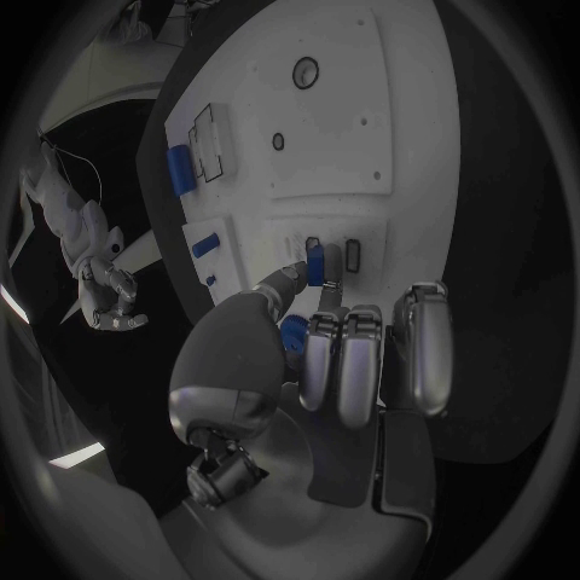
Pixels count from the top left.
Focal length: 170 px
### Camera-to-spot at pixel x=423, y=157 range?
7.4 centimeters

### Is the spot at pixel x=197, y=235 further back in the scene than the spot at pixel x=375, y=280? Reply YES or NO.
YES

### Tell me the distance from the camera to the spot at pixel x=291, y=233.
15.3 centimeters

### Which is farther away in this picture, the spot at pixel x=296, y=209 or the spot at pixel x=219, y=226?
the spot at pixel x=219, y=226

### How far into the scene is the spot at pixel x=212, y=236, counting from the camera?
20.9 centimeters

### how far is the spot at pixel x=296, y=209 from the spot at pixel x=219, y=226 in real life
11.7 centimeters

